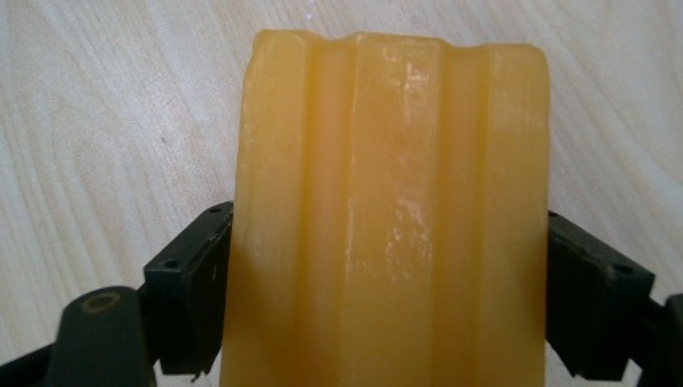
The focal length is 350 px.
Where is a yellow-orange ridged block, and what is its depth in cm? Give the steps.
Location: (387, 218)
Endpoints: (234, 208), (546, 214)
Apparent size = √((546 - 234)² + (214 - 208)²) = 312 px
Actual size ≈ 6.7 cm
Depth = focal length · actual size / apparent size = 350 · 6.7 / 312 = 7.5 cm
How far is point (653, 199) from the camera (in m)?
0.11
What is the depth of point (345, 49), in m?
0.08
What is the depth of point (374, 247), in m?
0.07
